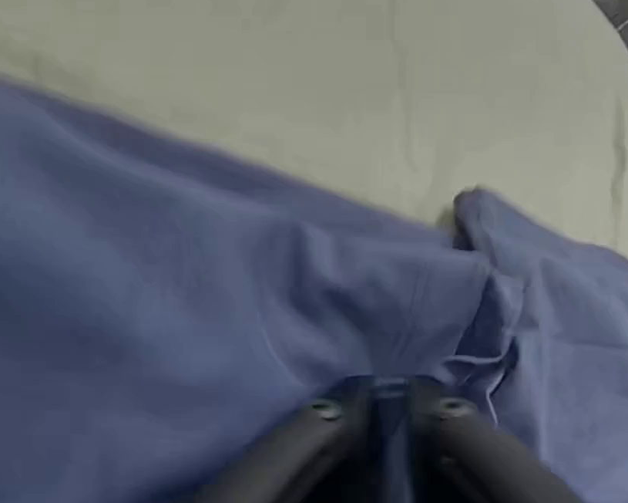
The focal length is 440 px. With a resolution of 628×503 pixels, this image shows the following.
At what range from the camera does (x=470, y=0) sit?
1.060ft

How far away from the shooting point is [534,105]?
301 millimetres

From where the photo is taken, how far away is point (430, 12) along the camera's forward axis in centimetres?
26.6

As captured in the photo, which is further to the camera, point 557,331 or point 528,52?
point 528,52

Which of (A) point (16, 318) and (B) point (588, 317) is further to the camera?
(B) point (588, 317)

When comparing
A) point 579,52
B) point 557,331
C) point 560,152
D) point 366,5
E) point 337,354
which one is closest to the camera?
point 337,354

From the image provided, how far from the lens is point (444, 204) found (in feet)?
0.464

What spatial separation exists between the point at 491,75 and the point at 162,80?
240mm

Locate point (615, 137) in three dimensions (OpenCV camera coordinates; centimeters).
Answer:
(32.8, -11.8, 38.8)

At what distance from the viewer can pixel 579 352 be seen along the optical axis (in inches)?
5.14

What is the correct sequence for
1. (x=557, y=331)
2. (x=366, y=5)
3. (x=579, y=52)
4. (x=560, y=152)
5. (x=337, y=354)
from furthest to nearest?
(x=579, y=52)
(x=560, y=152)
(x=366, y=5)
(x=557, y=331)
(x=337, y=354)

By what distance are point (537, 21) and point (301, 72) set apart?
0.415 meters

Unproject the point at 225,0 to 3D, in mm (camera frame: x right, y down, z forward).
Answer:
(-42, -105, 166)

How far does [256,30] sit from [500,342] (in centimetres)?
15.3

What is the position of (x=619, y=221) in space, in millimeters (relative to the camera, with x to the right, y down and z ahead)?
(250, -18, 299)

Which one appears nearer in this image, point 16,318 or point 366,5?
point 16,318

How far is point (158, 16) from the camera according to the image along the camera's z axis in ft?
0.471

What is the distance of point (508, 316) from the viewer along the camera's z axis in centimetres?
11.7

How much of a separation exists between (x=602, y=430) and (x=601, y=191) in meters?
0.251

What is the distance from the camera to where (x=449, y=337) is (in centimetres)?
11.2

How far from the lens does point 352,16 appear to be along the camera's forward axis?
0.695ft

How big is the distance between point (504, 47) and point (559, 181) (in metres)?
0.134
